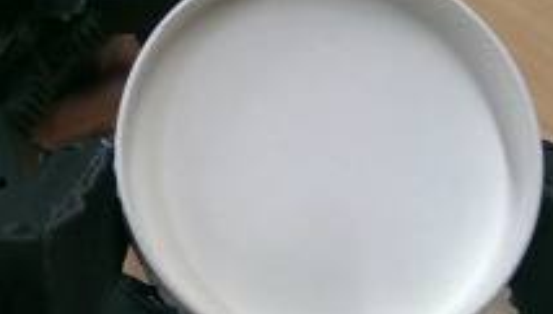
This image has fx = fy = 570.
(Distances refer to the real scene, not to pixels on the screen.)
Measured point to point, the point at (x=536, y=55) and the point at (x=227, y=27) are 0.294m apart.
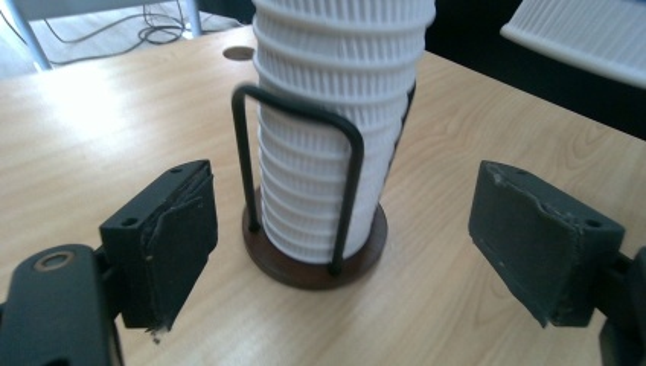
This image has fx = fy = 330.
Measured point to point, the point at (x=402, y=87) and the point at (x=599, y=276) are 0.103m apart.
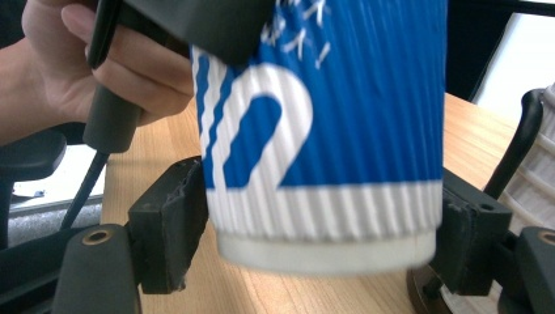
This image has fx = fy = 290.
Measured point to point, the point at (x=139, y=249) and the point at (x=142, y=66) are 0.074m apart.
